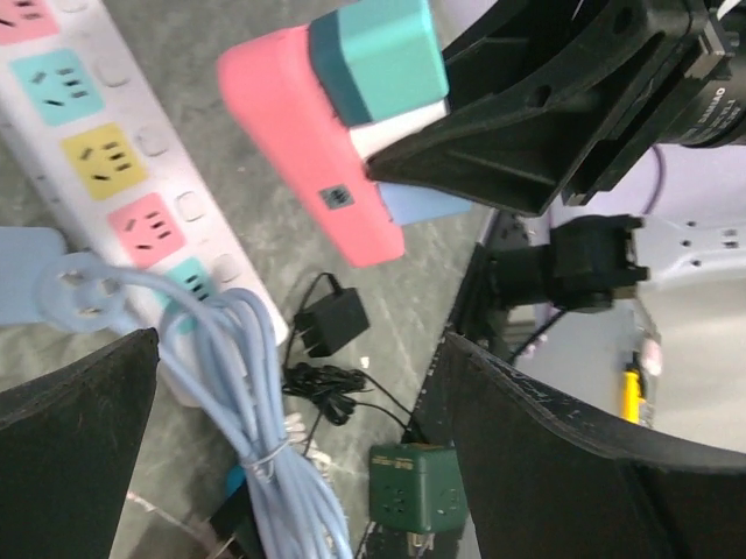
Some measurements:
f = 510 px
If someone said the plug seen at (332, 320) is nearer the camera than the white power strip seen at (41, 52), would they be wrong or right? Wrong
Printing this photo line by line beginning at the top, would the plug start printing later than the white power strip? Yes
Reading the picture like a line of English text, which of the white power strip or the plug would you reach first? The white power strip
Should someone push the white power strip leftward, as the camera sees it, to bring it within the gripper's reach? No
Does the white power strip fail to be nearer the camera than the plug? No
